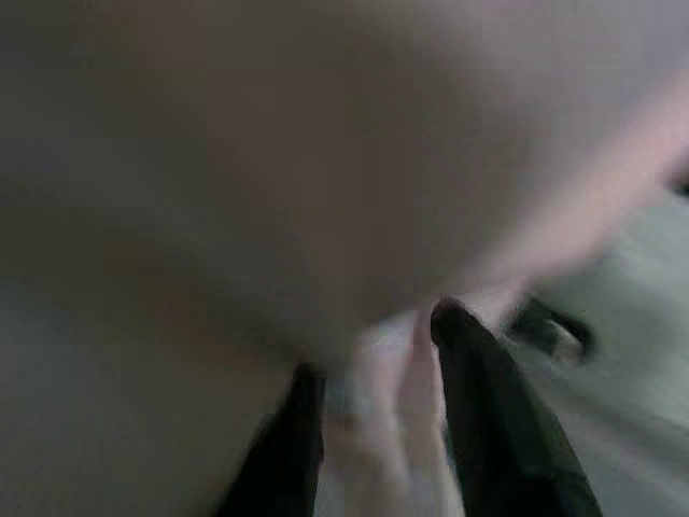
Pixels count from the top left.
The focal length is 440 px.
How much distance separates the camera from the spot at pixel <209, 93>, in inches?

2.1 in.

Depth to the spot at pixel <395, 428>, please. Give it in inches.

3.9 in.

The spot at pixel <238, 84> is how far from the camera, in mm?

53 mm.

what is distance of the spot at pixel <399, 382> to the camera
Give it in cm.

9.5 cm.

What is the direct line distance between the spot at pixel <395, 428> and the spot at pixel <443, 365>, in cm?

2.9 cm.

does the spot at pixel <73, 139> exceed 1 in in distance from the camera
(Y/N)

Y.

